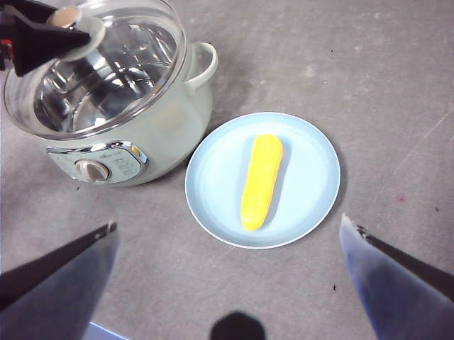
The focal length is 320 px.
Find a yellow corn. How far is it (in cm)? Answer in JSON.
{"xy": [267, 148], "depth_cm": 40.8}
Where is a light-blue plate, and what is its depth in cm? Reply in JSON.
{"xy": [308, 182], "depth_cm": 41.2}
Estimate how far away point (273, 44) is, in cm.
56.6
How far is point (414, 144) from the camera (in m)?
0.41
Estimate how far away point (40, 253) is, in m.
0.45
